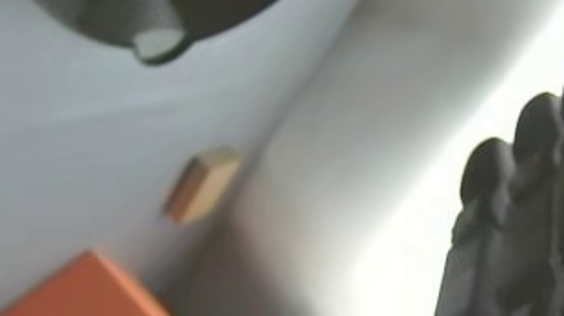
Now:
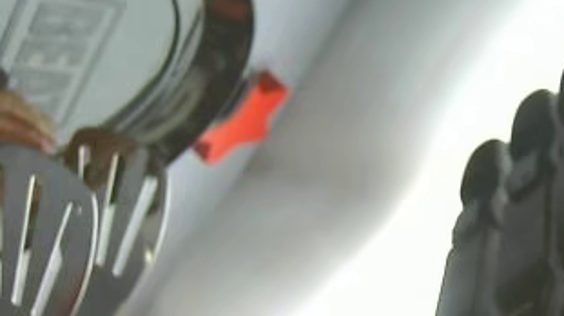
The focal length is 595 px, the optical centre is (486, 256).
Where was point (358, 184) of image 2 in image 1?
[473, 25]
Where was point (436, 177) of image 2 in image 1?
[558, 15]
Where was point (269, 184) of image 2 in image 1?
[380, 27]
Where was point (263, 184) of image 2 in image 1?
[374, 27]
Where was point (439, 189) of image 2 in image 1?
[561, 29]
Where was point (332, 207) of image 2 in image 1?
[445, 52]
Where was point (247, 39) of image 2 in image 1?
out of view
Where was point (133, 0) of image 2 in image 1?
out of view
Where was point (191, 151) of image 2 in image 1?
out of view
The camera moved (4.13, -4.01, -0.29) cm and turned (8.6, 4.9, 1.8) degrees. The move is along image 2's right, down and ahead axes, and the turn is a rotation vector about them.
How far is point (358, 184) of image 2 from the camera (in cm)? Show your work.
In image 1: (473, 25)
Lens distortion: small
Without the rotation = (473, 25) rotated by (-8.6, -4.9, -1.8) degrees = (418, 123)
Shift in y = 123 - 184 = -61 px
Pixels from centre = 123 - 256 = -133 px
Depth = (focal length * move down - pixels from centre * move ahead) / shift = (595 * (-4.01) - (-133) * (-0.29)) / (-61) = (-2385.95 - 38.57) / (-61) = -2424.52 / (-61) = 39.7 cm
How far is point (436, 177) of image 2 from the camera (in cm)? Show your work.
In image 1: (558, 15)
Lens distortion: small
Without the rotation = (558, 15) rotated by (-8.6, -4.9, -1.8) degrees = (499, 114)
Shift in x = 499 - 436 = 63 px
Pixels from centre = 499 - 486 = 13 px
Depth = (focal length * move right - pixels from centre * move ahead) / shift = (595 * 4.13 - 13 * (-0.29)) / 63 = (2457.35 - (-3.77)) / 63 = 2461.12 / 63 = 39.1 cm
